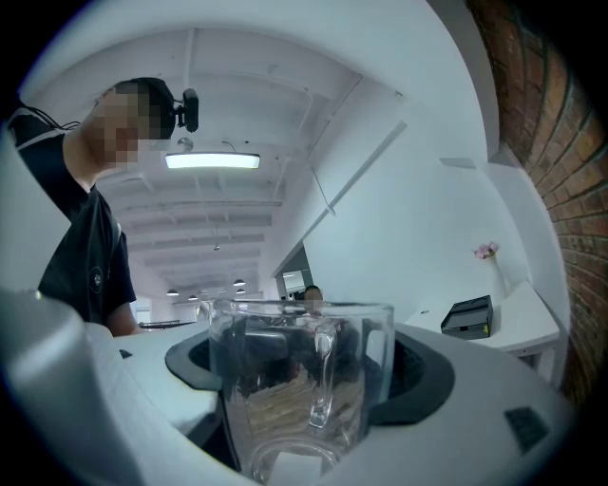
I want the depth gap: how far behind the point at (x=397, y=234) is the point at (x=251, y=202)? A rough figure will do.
Approximately 1.9m.

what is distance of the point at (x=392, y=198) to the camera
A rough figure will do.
1.1m or so.

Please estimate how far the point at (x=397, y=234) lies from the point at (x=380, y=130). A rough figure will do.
Estimated: 1.0m.

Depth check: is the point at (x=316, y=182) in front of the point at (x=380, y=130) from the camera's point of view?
No.

